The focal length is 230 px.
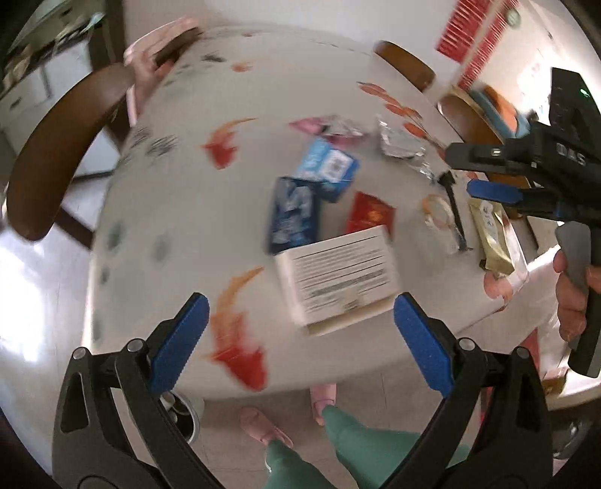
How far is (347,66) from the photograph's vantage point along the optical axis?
0.552m

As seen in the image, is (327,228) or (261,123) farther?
(261,123)

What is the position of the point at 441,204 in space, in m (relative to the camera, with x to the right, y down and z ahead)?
(0.225, -0.050, 0.324)

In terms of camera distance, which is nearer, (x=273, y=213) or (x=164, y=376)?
(x=164, y=376)

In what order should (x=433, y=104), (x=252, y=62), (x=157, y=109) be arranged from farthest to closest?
(x=433, y=104), (x=252, y=62), (x=157, y=109)

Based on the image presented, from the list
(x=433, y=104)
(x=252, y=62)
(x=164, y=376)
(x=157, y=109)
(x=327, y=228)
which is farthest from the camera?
(x=433, y=104)

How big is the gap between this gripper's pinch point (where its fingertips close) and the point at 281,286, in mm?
83

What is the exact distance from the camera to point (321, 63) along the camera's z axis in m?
0.519

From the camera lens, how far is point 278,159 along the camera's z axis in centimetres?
28.8

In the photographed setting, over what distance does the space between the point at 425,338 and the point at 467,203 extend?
15.30 inches

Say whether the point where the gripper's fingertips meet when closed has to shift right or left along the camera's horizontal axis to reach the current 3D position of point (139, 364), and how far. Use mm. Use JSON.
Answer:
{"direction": "left", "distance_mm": 54}

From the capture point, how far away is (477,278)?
0.270 m

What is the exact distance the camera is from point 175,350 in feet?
0.241

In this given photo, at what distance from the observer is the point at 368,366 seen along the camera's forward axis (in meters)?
0.189

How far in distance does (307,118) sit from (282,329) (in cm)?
31.8

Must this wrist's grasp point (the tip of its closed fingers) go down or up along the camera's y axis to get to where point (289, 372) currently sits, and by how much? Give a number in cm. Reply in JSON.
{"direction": "down", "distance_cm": 8.2}

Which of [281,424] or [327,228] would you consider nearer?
[327,228]

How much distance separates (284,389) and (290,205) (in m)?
0.175

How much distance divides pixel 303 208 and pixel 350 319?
0.387 ft

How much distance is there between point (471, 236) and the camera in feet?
1.017

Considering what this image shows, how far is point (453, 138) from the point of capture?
18.96 inches

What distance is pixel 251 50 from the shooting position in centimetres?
49.7

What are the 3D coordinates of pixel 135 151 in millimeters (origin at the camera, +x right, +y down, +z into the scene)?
(-235, -119, 251)

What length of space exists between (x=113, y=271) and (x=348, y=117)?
0.427 meters

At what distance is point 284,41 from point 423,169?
0.661 m

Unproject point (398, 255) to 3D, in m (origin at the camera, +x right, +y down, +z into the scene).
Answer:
(0.114, 0.023, 0.256)

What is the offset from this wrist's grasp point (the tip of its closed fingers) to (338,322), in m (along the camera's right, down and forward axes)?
(0.028, 0.030, 0.035)
